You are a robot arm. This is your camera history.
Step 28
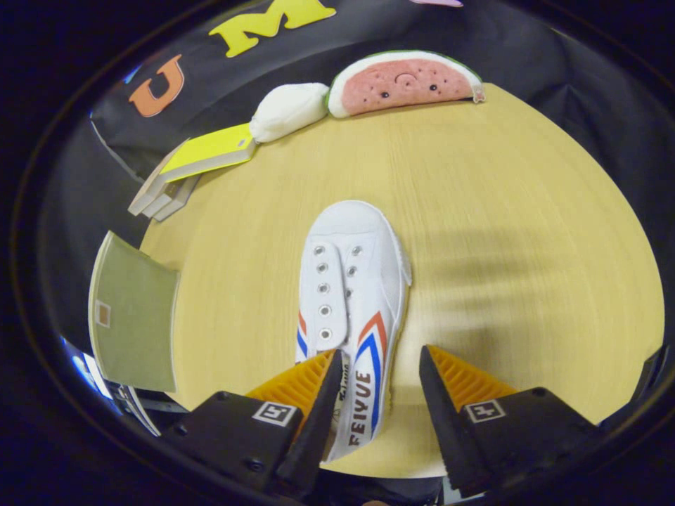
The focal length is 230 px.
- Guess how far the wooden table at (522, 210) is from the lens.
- about 16.6 centimetres
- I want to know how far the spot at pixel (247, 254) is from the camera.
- about 28.9 centimetres
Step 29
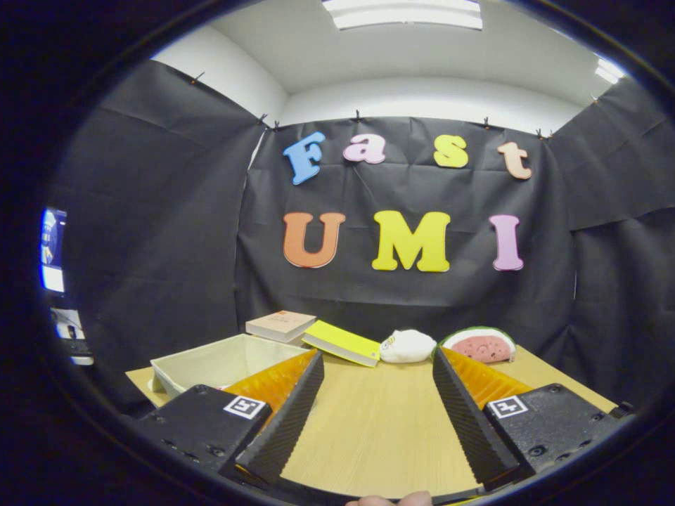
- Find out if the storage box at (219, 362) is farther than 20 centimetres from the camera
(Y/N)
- Y
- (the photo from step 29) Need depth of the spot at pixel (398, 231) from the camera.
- about 104.2 centimetres
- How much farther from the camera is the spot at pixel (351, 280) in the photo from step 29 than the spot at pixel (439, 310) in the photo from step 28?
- 90.1 centimetres
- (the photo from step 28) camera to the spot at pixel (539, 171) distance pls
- about 17.4 centimetres
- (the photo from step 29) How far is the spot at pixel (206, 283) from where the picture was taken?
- about 102.3 centimetres
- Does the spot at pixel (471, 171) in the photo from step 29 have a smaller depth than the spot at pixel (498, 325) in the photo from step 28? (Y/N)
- N
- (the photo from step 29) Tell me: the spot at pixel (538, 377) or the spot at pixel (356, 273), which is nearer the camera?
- the spot at pixel (538, 377)
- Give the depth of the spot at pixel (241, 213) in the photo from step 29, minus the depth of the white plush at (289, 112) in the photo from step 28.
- 87.3 centimetres
